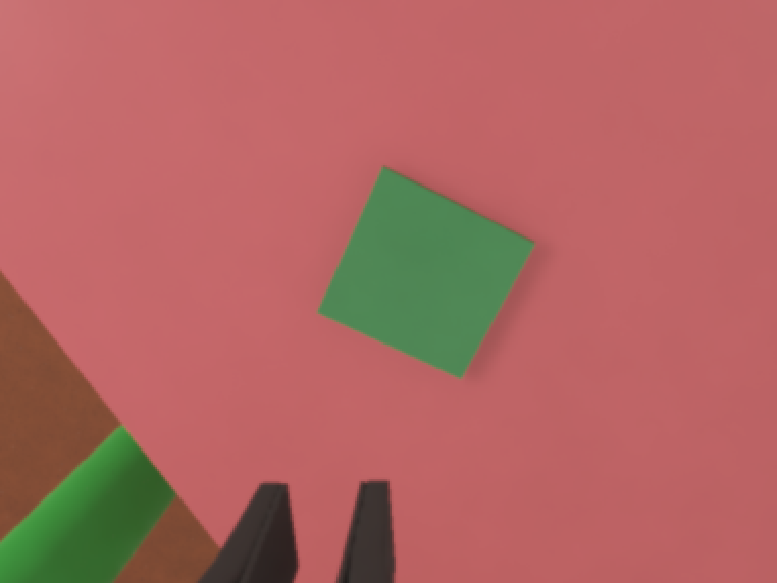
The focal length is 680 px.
Before approaching the spot at 700,213, the arm must first move 15.0 centimeters right and 2.1 centimeters up.
With respect to the gripper tips, the lateral displacement of the tile is 1.0 centimeters right.
The lateral correction needed for the spot at 139,282 is to the left.
The spot at 331,11 sits 24.9 centimeters from the gripper's fingertips.
